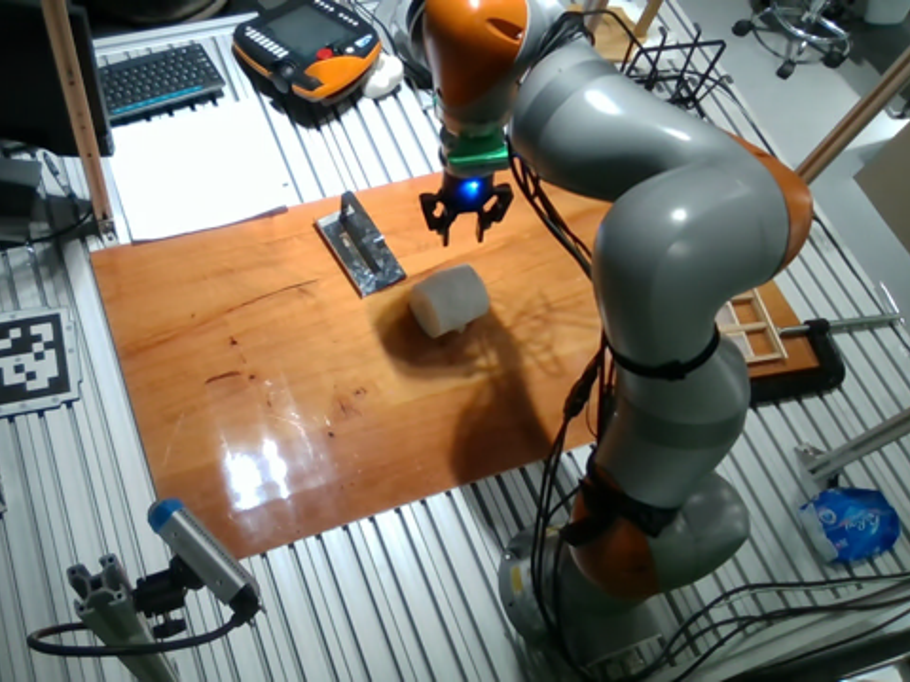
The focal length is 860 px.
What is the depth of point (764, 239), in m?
0.76
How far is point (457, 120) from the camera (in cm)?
110.3
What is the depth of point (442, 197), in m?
1.25
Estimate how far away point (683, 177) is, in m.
0.79
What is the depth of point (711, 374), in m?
0.83
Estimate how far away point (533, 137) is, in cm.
91.0
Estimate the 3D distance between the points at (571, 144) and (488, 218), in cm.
41.7
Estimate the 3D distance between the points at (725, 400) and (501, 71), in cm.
46.0
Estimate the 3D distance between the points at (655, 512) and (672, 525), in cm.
2.7
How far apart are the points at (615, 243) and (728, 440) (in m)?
0.26
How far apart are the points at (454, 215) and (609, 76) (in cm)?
41.5
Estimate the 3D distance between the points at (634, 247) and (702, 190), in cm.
8.1
